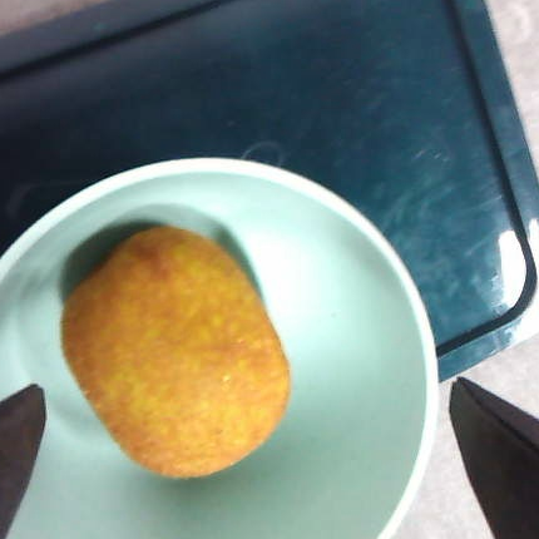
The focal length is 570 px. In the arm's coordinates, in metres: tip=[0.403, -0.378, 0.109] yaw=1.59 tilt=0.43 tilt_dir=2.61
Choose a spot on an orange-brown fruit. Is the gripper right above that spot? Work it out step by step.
Orange-brown fruit: pixel (176, 351)
Spot straight below the gripper: (231, 374)
Error right in the image ≈ -0.015 m
Error up in the image ≈ 0.007 m
Image right, in the arm's axes = (cos(yaw), sin(yaw)) = (cos(1.59), sin(1.59)) = (-0.019, 1.000)
Image up, in the arm's axes = (-sin(yaw), cos(yaw)) = (-1.000, -0.019)
Move = error right × image right + error up × image up = -0.015 × (-0.019, 1.000) + 0.007 × (-1.000, -0.019) = (-0.007, -0.015) m
Goal = tip + move = (0.403, -0.378) + (-0.007, -0.015) = (0.396, -0.393) m
Distance to move = √((-0.007)² + (-0.015)²) = 0.017 m
Lined up (within 0.02 m)? 0.017 < 0.02, so yes
